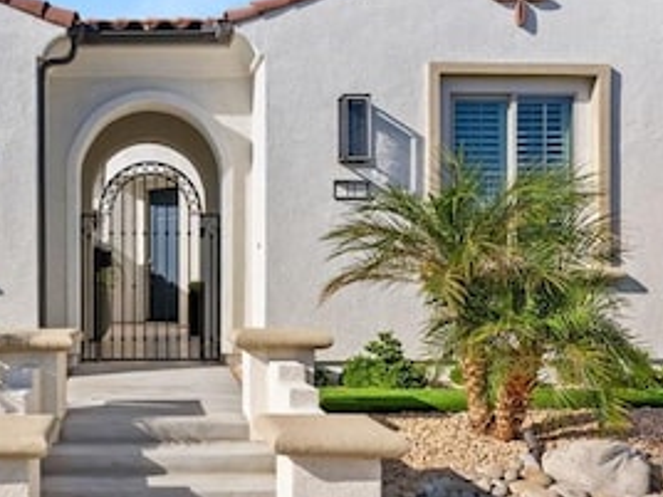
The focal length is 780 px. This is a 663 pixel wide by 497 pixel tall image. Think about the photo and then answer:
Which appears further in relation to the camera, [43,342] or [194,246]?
[194,246]

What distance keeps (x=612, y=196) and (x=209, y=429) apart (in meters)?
6.94

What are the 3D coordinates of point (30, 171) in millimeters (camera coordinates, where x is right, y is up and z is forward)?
(-3817, 1012, 9538)

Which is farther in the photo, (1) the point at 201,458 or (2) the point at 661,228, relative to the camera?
(2) the point at 661,228

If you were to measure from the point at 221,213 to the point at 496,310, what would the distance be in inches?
199

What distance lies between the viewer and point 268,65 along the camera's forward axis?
10.4 m

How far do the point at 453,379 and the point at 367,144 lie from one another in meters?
3.14

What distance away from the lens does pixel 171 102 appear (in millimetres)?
11005

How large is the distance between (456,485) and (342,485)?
4.17 feet

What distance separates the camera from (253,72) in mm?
11070

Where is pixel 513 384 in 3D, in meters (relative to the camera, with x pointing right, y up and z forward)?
(1.55, -1.22, 7.40)

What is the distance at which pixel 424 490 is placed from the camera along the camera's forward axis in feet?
20.6

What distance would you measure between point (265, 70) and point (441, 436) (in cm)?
530

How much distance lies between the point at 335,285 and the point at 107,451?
2781mm

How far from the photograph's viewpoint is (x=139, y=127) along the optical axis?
1303cm

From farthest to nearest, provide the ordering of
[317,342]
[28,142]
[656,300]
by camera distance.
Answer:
[656,300], [28,142], [317,342]

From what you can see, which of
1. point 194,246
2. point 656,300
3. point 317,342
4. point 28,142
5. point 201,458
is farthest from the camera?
point 194,246

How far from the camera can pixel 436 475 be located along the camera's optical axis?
21.6ft

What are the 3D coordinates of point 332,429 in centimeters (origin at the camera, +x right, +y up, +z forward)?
(0, -132, 579)

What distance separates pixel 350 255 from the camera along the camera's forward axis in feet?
34.3

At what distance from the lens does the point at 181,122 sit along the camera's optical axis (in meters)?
12.8

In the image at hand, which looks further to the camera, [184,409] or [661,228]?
[661,228]

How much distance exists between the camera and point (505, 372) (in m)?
7.30
